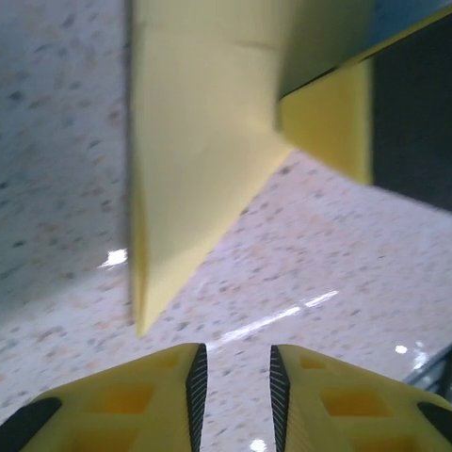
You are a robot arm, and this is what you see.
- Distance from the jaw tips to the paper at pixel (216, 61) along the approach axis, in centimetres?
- Approx. 5.3 centimetres.
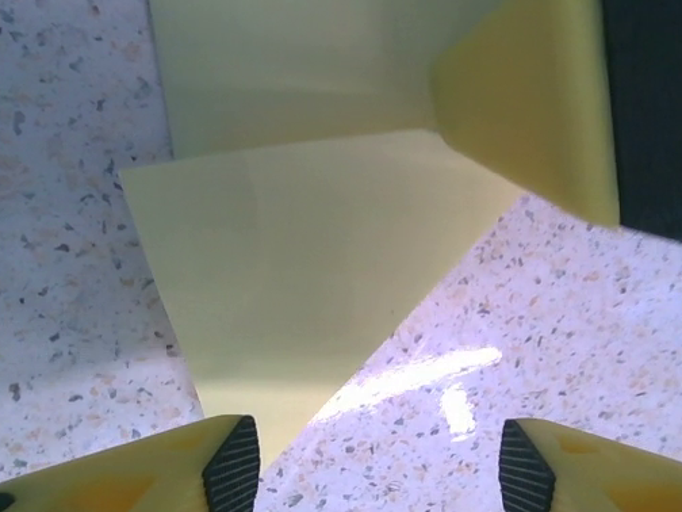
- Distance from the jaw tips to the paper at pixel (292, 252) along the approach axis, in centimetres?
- Approx. 5.7 centimetres.
